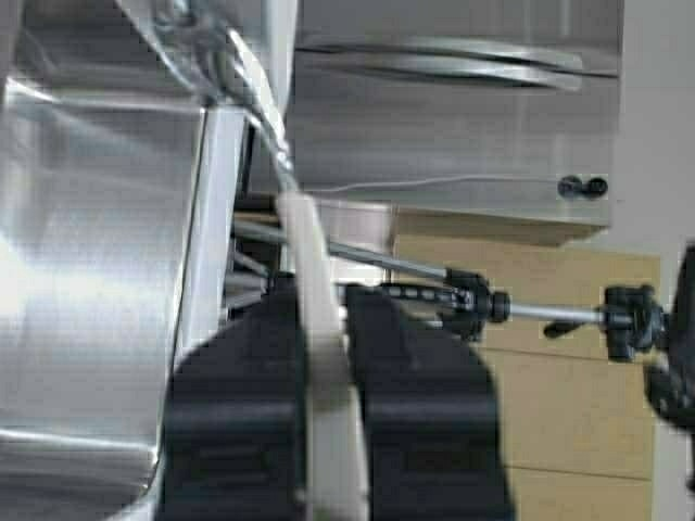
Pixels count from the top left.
What depth does the camera see the point at 121,293 at?
1: 2.1 feet 2: 7.3 feet 3: 3.2 feet 4: 4.8 feet
1

The point at 443,154 from the point at 371,34, distance?
1: 0.8 feet 2: 0.5 feet 3: 1.2 feet
3

If I drew a straight line from the point at 121,293 to the point at 165,345, how long would it be?
1: 0.4 feet 2: 0.2 feet 3: 0.8 feet 4: 0.1 feet
2

Which would the camera see as farther away: the point at 165,345 or the point at 342,190?
1: the point at 165,345 2: the point at 342,190
2

